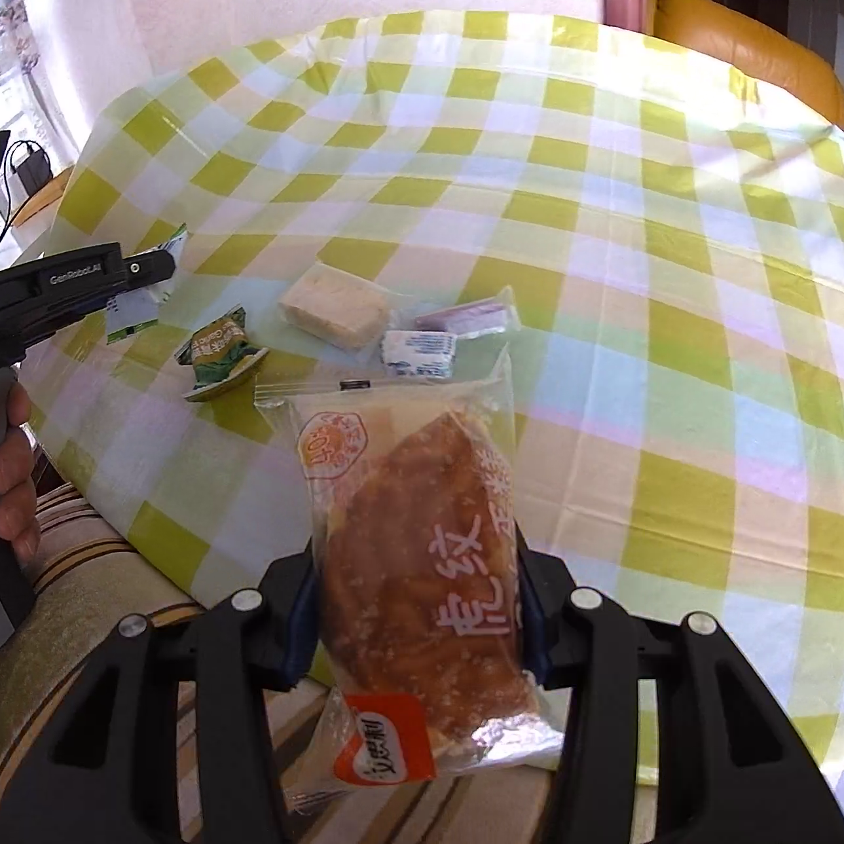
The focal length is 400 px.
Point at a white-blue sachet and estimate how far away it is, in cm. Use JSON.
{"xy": [420, 353], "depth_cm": 18.2}
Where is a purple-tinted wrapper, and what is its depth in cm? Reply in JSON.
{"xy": [473, 317], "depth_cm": 19.6}
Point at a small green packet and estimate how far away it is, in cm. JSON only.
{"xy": [220, 350], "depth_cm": 20.1}
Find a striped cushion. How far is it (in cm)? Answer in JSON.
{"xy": [86, 569], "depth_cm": 13.7}
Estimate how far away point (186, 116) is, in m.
0.30
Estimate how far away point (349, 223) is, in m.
0.29
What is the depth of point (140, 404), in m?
0.21
